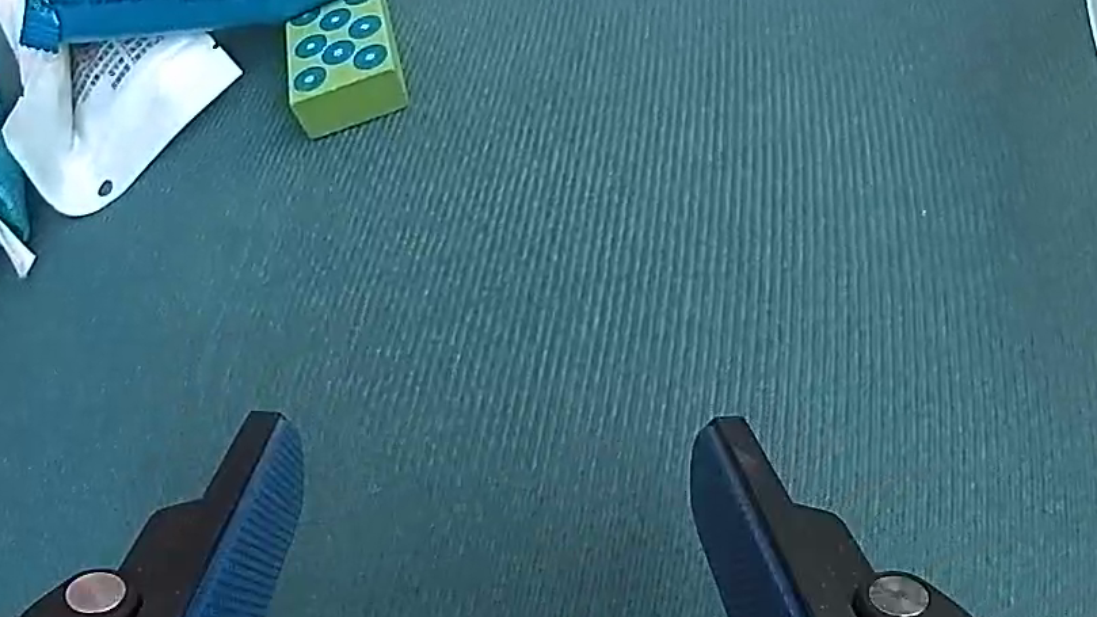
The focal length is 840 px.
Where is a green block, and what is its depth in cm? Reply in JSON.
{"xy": [342, 53], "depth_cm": 21.6}
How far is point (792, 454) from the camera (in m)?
0.137
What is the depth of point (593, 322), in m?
0.166
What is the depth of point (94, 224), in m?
0.224
